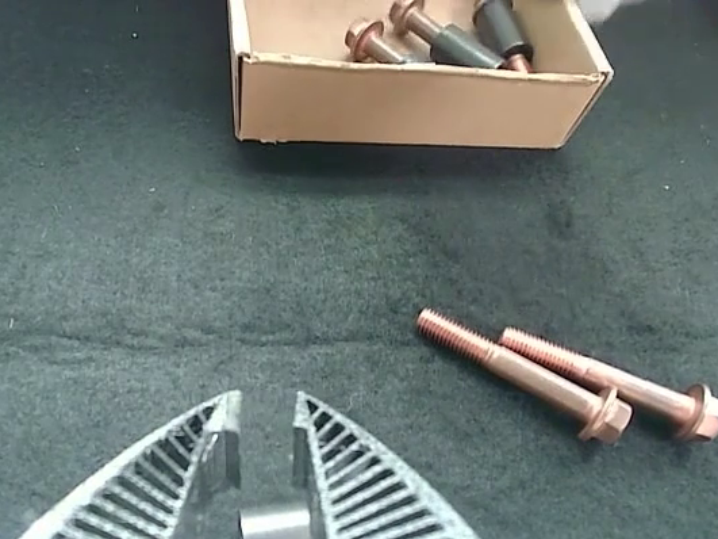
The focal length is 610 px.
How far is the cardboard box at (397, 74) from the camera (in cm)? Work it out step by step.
Actual size: about 15.1 cm
Opposite edges: (231, 74), (611, 74)
Apparent size = 611 - 231 = 380 px
Distance = focal length * actual size / apparent size = 610 * 15.1 / 380 = 24.2 cm
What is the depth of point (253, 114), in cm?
23.6
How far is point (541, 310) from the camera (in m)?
0.228
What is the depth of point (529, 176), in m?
0.266
